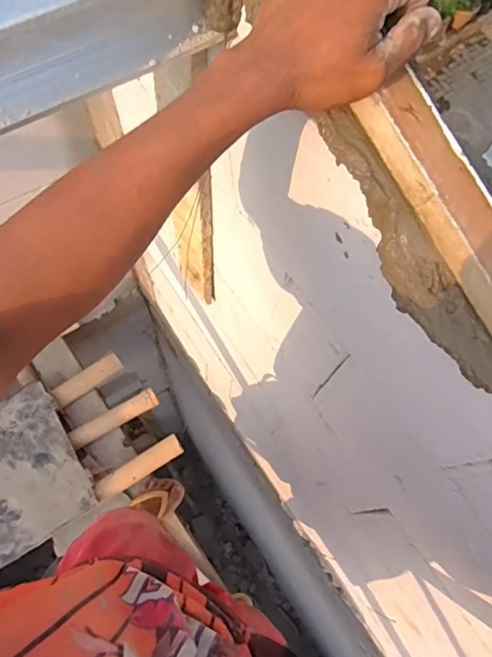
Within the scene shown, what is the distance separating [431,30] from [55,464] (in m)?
1.30

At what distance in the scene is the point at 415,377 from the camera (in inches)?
15.74

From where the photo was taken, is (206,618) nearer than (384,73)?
No

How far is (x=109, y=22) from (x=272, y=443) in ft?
2.86

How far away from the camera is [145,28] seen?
37.4 cm

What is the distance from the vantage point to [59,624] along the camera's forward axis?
268 mm

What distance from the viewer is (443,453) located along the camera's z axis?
1.434ft

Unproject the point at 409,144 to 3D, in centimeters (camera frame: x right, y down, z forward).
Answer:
(10.1, -11.4, 28.9)

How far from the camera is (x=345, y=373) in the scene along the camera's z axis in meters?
0.54

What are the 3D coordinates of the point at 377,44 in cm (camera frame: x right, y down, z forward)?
(7.5, -16.1, 26.6)

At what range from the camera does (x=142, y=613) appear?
373 mm

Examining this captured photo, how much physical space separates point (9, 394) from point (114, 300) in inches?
16.71

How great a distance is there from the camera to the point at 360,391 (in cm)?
52.5

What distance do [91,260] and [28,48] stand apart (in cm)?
17.7

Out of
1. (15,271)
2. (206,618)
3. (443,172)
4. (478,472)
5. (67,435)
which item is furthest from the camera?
(67,435)

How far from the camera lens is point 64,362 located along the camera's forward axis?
1436 millimetres

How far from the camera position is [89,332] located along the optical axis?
1.71 metres

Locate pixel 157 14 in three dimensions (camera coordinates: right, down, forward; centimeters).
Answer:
(-7.0, -24.8, 37.0)

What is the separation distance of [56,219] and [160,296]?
115.9cm

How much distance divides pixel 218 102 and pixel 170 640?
36.9cm

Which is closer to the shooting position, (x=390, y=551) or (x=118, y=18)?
(x=118, y=18)

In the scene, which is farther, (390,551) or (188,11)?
(390,551)

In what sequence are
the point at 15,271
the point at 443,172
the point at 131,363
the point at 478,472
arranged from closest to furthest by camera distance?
the point at 15,271 → the point at 443,172 → the point at 478,472 → the point at 131,363
